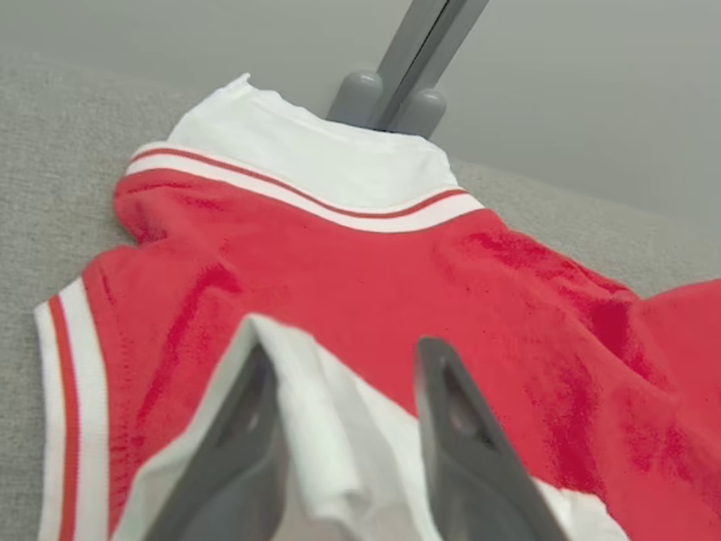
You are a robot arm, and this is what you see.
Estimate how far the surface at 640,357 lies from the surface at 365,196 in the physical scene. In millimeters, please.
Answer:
Approximately 136 millimeters.
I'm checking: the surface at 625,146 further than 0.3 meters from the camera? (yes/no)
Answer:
Yes.
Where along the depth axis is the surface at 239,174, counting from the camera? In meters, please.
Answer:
Approximately 0.251 meters.
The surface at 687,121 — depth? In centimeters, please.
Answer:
Approximately 67.5 centimeters.
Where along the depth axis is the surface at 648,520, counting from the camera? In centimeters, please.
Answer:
Approximately 21.6 centimeters.
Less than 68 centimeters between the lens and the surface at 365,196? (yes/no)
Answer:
Yes.
